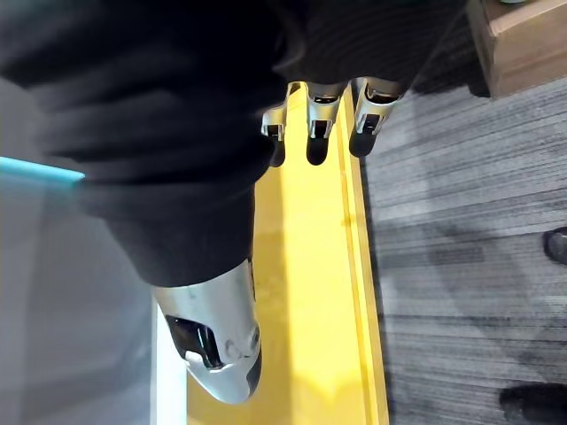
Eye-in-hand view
Q1. For this image, determine the depth of the spot at 384,312. Answer in m.
A1. approximately 0.591 meters

Q2. Let me know the depth of the spot at 142,388. Answer in m.
A2. approximately 0.870 meters

Q3. Which lies at a shorter distance from the camera: the spot at 513,115 or the spot at 368,328?
A3. the spot at 368,328

Q4. how far away is the spot at 389,229 from the camera in this shot
Answer in m.
A4. approximately 0.608 meters

Q5. How far does the camera sit from the spot at 430,172? Answer in m.
A5. approximately 0.575 meters

Q6. depth from camera for the spot at 327,177
Answer in m.
A6. approximately 0.481 meters

